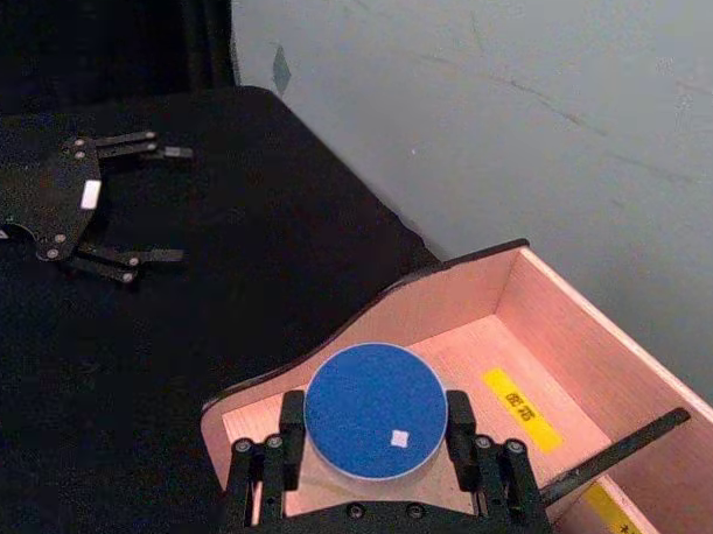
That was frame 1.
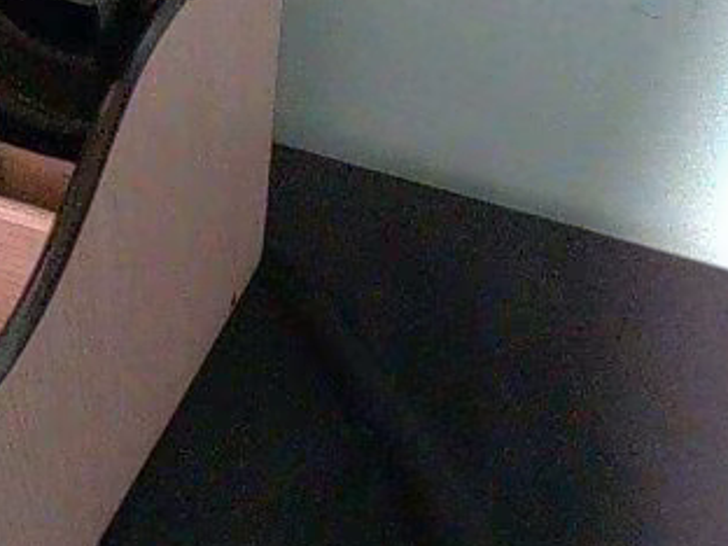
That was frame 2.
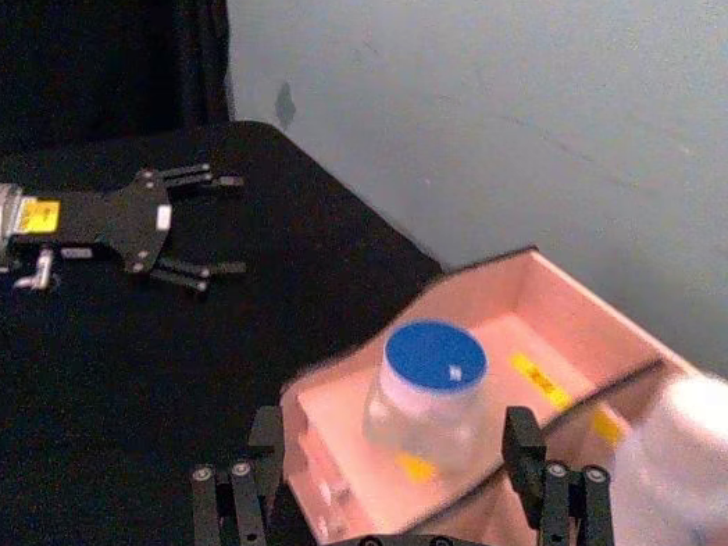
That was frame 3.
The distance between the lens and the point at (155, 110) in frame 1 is 26.1 inches.
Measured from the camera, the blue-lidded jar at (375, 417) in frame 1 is 5.9 inches away.
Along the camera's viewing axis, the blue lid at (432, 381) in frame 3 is 9.9 inches out.
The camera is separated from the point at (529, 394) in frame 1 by 9.7 inches.
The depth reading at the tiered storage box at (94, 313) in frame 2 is 8.5 inches.
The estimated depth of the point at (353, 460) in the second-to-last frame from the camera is 11.6 inches.
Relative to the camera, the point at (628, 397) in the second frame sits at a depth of 12.9 inches.
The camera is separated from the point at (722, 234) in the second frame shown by 16.2 inches.
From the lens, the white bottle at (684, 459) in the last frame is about 7.7 inches away.
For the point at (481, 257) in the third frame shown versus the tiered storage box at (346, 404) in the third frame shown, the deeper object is the point at (481, 257) in the third frame shown.
